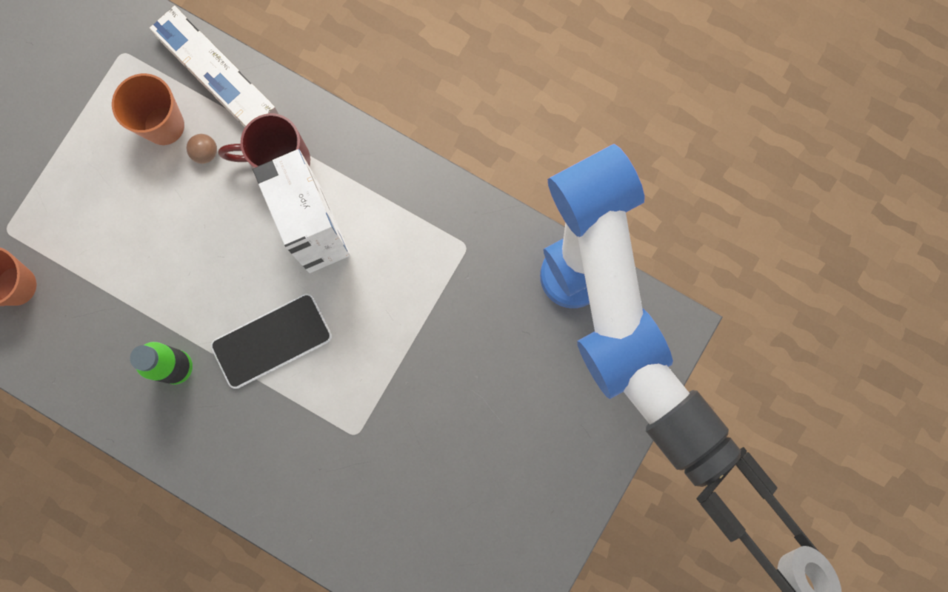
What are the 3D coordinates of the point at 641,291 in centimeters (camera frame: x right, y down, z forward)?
(22.3, -0.6, 135.9)

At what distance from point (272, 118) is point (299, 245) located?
0.684ft

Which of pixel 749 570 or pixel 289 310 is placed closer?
pixel 289 310

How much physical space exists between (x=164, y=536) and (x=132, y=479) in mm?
125

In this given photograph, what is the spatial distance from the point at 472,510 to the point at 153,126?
0.670 meters

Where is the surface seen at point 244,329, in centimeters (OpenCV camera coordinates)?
(-30.0, 4.4, 134.3)

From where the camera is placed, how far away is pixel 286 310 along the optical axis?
134.7 centimetres

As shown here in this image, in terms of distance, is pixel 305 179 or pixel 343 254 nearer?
pixel 305 179

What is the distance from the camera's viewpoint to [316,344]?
4.396 feet

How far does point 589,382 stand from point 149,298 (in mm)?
591

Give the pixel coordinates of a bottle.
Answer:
[161, 362]

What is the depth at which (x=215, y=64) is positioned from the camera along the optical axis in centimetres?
136.6

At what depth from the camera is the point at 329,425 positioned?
1333 mm

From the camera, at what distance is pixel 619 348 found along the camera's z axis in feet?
3.246

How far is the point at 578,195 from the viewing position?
0.965 meters

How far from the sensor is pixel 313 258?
4.249ft

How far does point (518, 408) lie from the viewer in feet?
4.384

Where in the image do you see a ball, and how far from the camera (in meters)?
(201, 148), 1.348 meters

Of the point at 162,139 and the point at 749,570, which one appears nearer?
the point at 162,139
